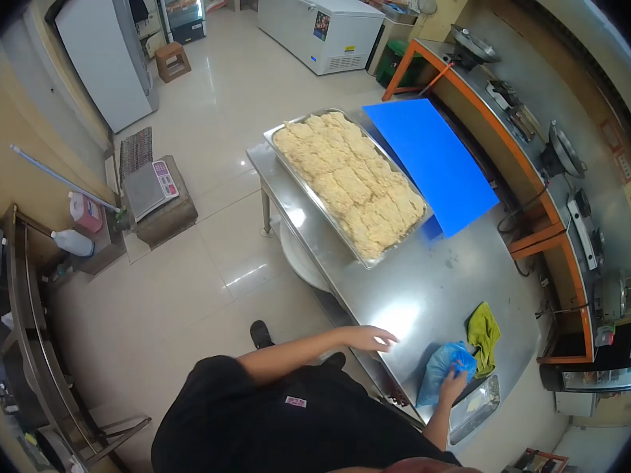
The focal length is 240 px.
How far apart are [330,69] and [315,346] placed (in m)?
2.909

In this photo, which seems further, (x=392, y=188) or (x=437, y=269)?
(x=437, y=269)

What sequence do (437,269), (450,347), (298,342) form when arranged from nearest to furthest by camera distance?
(298,342)
(450,347)
(437,269)

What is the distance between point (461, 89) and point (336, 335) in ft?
6.927

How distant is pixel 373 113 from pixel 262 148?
47.0cm

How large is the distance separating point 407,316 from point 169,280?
1535 millimetres

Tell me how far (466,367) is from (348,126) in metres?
0.907

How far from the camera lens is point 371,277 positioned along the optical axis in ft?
2.469

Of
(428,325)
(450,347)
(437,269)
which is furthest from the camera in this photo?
(437,269)

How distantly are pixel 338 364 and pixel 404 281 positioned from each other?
0.925 m

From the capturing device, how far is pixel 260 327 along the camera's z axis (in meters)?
1.424

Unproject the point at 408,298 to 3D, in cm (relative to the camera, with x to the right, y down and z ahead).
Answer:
(31.2, 20.4, 74.9)

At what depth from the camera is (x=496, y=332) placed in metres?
0.749

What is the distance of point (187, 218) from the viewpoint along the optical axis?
1.530 m

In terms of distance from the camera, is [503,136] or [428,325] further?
[503,136]

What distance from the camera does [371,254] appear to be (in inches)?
25.46

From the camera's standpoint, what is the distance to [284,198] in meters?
0.783

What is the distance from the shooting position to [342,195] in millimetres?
667

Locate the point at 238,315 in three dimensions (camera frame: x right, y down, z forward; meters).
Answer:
(-0.493, 0.510, 1.451)

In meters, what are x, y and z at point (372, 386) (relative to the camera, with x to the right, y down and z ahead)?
(0.407, 1.054, 1.435)

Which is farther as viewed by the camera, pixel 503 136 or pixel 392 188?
pixel 503 136

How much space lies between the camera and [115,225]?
1.425 metres

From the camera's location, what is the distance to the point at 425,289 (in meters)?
0.767
